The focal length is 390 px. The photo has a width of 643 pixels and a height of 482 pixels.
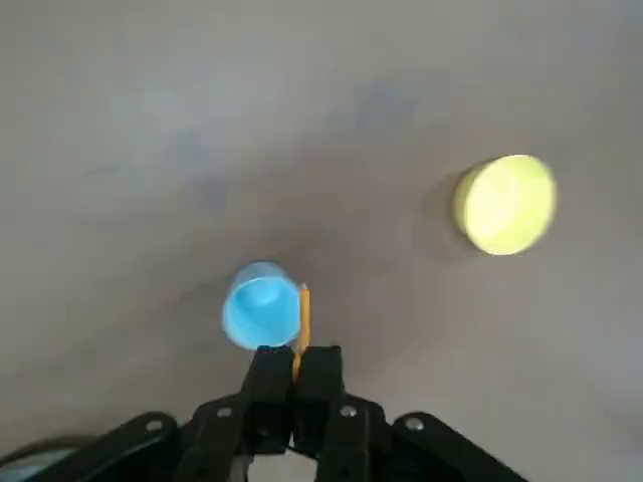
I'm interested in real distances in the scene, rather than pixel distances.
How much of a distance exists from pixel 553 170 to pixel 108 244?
21.44 inches

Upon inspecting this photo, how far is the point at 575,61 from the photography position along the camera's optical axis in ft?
1.561

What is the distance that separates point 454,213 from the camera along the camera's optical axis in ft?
1.596

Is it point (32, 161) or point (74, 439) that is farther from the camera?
point (74, 439)

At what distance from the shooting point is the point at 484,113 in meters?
0.464

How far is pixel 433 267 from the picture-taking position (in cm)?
50.1

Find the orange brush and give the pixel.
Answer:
[302,316]

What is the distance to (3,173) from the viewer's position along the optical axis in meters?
0.362

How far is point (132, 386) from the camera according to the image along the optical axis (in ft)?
1.456

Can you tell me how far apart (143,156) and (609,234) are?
0.623m

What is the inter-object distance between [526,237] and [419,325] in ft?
0.574

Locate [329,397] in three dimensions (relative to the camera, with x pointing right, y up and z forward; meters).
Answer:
(0.001, -0.043, 0.110)

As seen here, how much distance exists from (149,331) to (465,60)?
0.473 metres

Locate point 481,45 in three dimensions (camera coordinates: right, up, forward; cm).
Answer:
(18.0, 22.9, 44.3)

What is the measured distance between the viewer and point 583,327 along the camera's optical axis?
594 millimetres

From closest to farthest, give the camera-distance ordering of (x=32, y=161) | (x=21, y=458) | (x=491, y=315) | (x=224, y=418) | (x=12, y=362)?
1. (x=224, y=418)
2. (x=32, y=161)
3. (x=12, y=362)
4. (x=21, y=458)
5. (x=491, y=315)

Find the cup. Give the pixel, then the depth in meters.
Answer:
[262, 306], 0.448 meters

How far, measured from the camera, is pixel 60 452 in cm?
42.2
